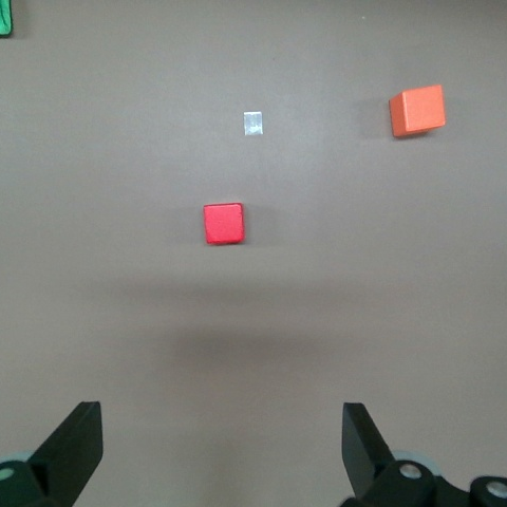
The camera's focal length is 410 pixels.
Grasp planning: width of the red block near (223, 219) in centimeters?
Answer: 5.0 centimeters.
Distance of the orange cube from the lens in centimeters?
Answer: 50.0 centimeters.
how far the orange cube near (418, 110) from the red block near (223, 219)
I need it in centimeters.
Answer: 27.6 centimeters.
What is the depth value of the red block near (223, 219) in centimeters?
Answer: 52.3 centimeters.
